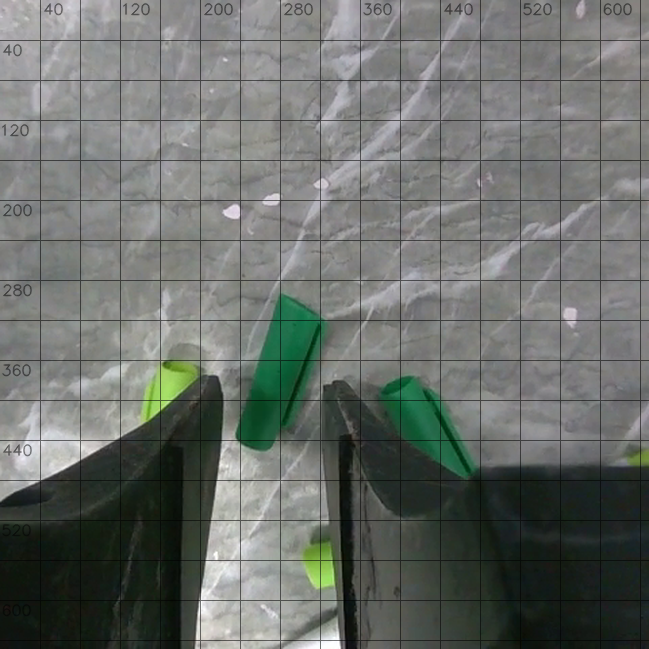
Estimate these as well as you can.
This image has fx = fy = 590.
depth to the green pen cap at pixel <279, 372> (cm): 15.7
